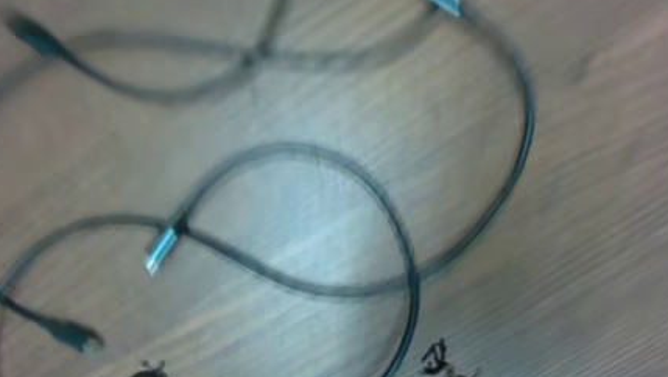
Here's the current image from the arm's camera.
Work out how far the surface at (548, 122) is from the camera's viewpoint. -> 11.2 inches
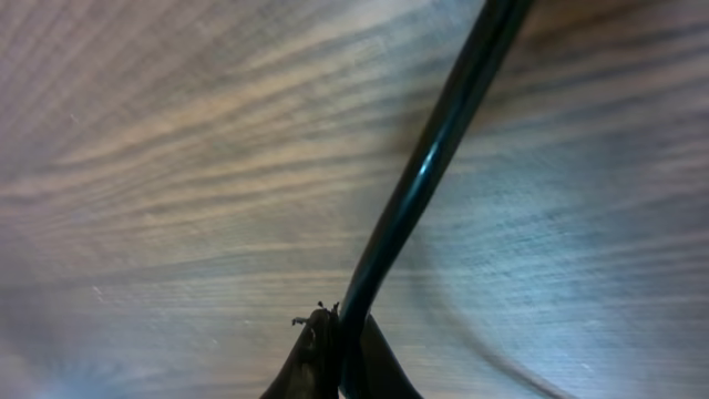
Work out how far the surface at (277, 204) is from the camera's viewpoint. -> 5.7 inches
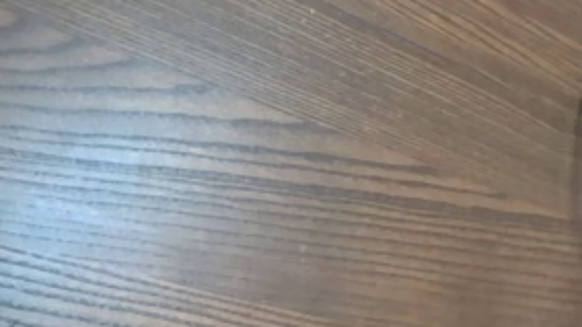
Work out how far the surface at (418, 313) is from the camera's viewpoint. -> 18.3 inches
